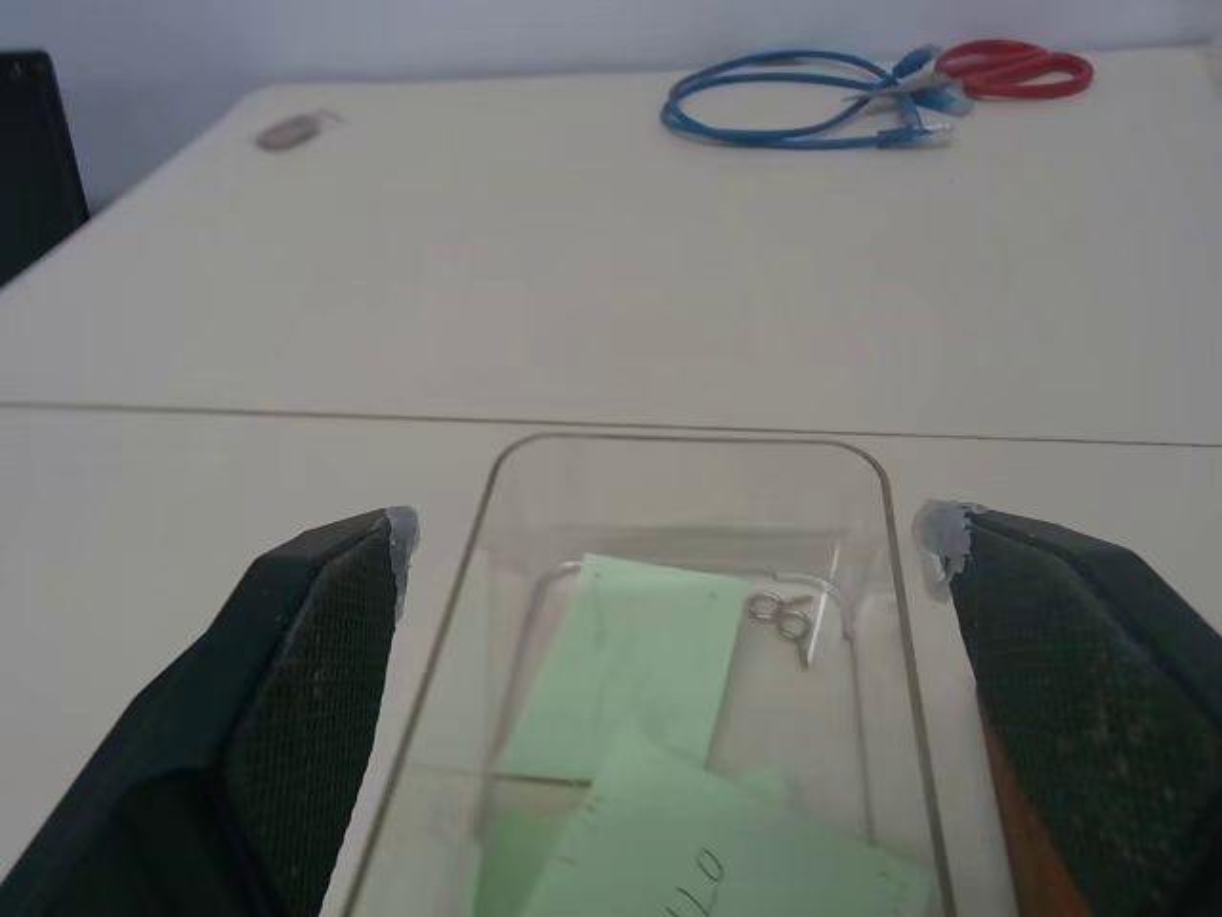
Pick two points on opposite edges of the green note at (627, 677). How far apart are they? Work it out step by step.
Real span ≈ 5.4 cm
Endpoints: (547, 658), (721, 701)
Span in pixels = √((721 − 547)² + (701 − 658)²) = 179 px
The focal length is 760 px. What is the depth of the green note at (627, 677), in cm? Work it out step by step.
Depth = focal length × real span ÷ span in pixels = 760 × 5.4 ÷ 179 = 22.9 cm
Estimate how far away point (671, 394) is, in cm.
31.0
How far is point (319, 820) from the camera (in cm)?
6.9
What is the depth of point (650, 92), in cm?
55.8
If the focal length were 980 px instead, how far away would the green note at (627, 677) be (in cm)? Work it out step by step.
Depth = focal length × real span ÷ span in pixels = 980 × 5.4 ÷ 179 = 29.6 cm
